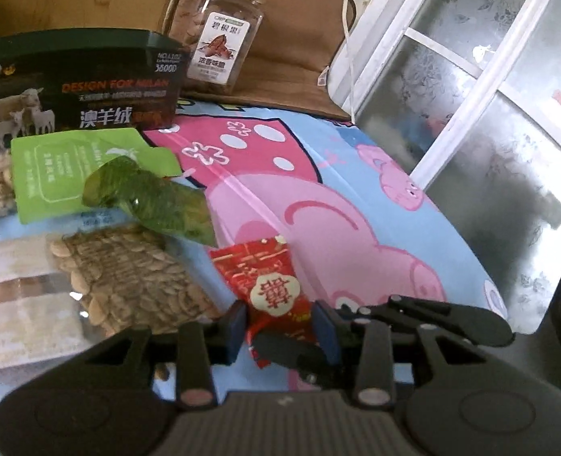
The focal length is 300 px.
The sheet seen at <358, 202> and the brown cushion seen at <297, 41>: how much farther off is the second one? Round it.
18 cm
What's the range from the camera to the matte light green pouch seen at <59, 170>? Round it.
14 cm
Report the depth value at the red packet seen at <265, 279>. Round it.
16 cm
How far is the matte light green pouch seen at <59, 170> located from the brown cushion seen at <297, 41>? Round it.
50 cm
